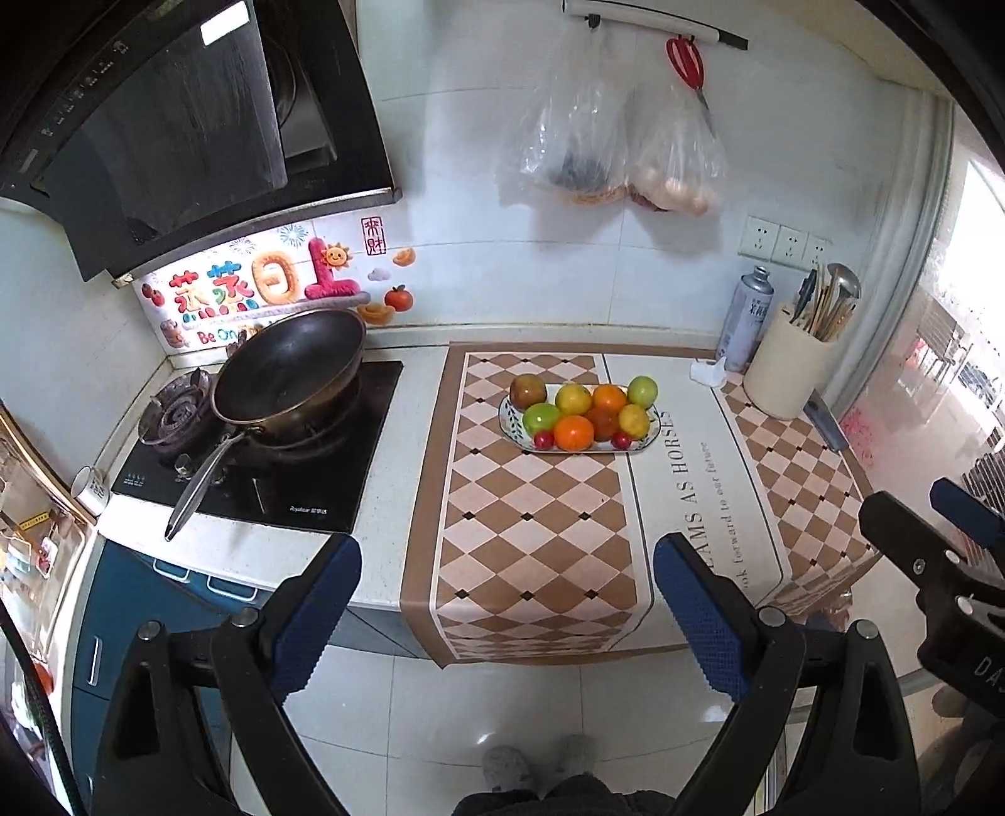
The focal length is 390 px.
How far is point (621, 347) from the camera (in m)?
0.81
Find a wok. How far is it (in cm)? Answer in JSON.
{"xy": [292, 373], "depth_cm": 67.1}
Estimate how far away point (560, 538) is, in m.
0.52
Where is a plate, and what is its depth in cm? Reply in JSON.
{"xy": [649, 433], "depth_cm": 61.2}
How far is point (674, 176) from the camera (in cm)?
46.2
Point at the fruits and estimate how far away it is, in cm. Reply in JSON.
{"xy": [574, 433], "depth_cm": 56.5}
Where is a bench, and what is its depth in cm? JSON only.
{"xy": [402, 402], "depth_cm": 70.8}
